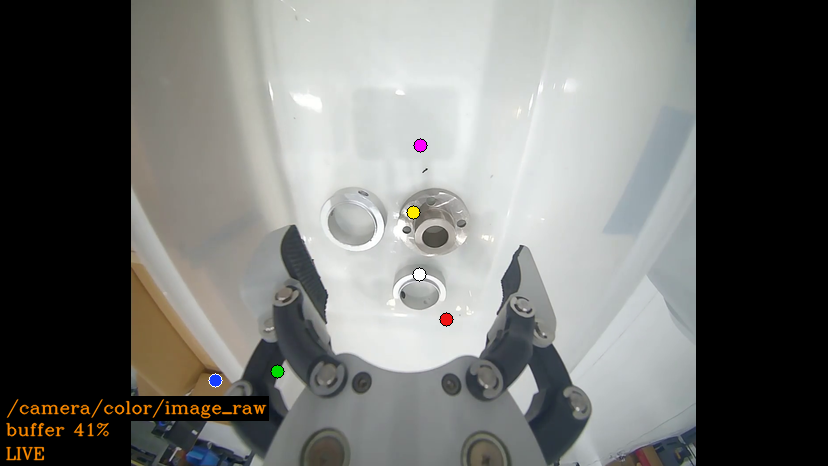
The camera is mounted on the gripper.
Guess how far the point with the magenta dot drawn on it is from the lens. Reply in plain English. It's about 0.144 m away.
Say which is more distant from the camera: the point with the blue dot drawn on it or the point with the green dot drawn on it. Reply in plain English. The point with the blue dot drawn on it.
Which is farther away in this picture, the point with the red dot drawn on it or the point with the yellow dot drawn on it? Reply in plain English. The point with the red dot drawn on it lies farther out.
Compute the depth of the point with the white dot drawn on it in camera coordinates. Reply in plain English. I'd estimate 0.186 m.
